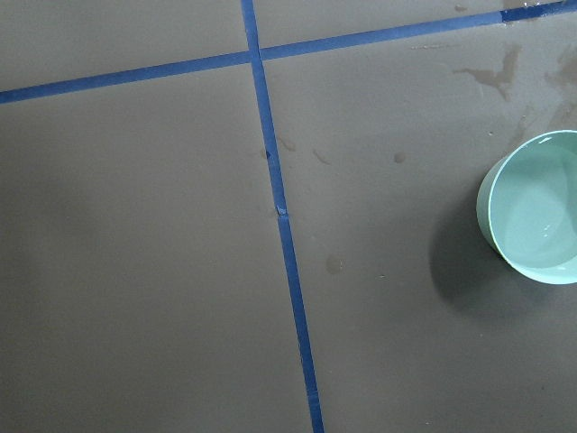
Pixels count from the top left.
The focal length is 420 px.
Operator: What's the depth of pixel x=354, y=80 in this frame?
Robot: 350 mm
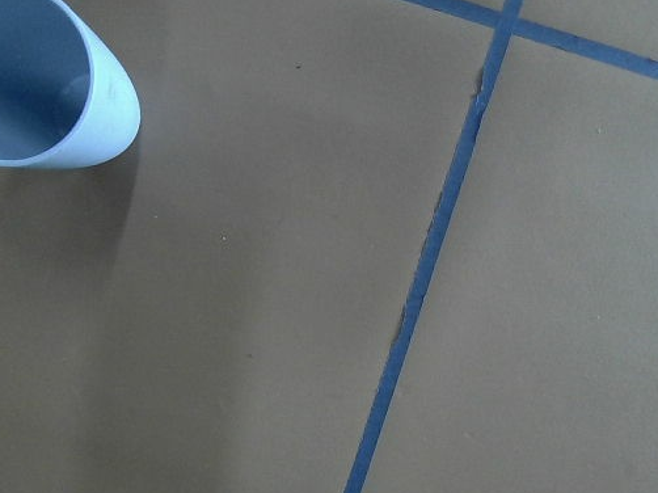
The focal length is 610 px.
Operator: What's the depth of pixel x=524, y=223 in this frame?
Robot: 369 mm
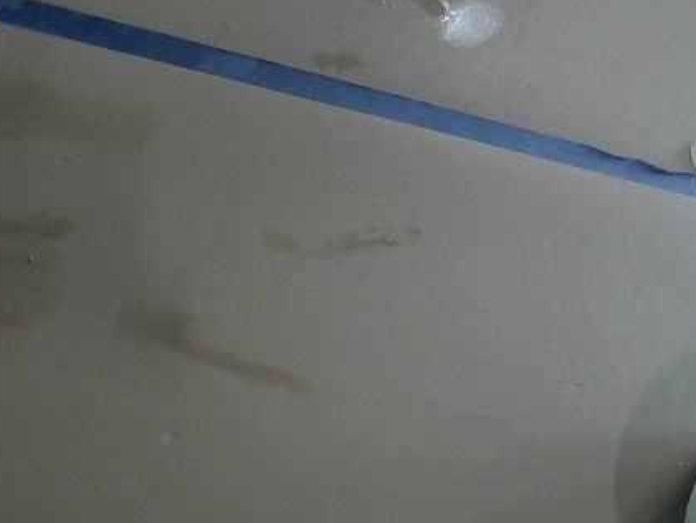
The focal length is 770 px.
Operator: What's the depth of pixel x=30, y=128 in this frame?
Robot: 256 mm
